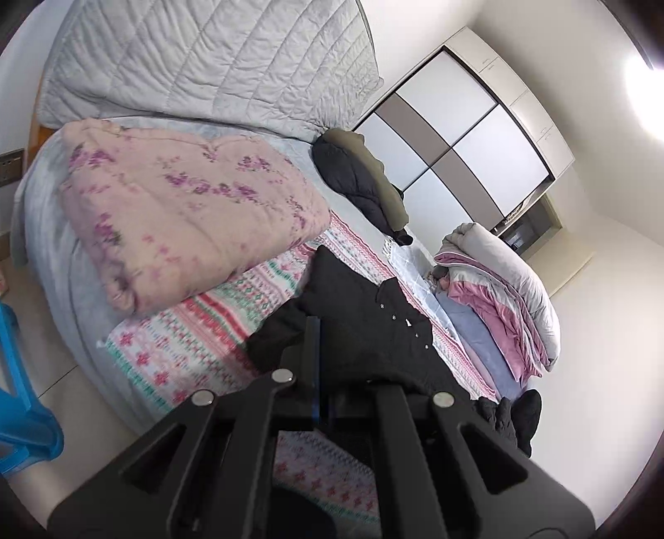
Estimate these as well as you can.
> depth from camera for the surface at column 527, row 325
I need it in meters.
Looks like 0.798 m.
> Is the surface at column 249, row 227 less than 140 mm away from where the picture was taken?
No
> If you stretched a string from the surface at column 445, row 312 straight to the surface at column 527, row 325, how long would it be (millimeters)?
Close to 395 mm.
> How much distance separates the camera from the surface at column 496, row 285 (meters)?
0.856 m.
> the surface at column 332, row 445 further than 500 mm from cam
No
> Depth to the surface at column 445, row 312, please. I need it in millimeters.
I'd estimate 945 mm.
